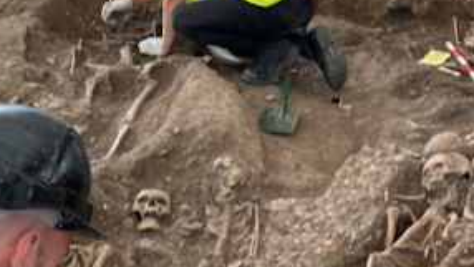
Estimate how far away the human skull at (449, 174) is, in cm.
428.9
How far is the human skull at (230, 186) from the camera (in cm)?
458.2
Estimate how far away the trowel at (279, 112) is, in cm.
544.1
